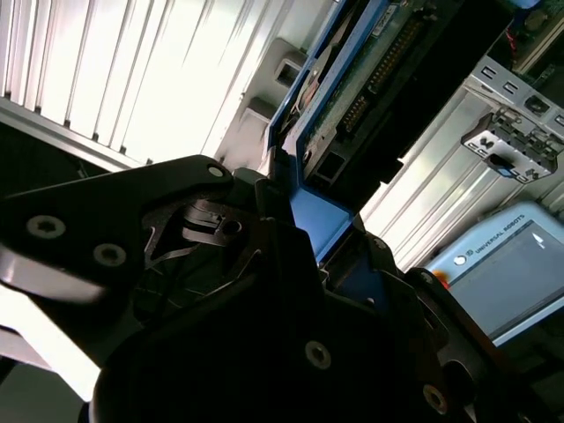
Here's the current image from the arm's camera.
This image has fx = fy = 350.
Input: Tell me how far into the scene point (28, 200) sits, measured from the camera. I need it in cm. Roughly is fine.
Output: Around 7 cm.
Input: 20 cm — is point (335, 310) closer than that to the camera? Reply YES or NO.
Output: YES.
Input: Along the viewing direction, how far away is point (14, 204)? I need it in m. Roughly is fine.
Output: Around 0.07 m.
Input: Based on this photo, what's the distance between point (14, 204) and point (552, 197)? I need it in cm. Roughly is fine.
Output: Around 61 cm.
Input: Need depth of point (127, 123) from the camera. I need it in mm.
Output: Around 467 mm.
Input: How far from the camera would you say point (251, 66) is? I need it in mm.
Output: Around 422 mm.
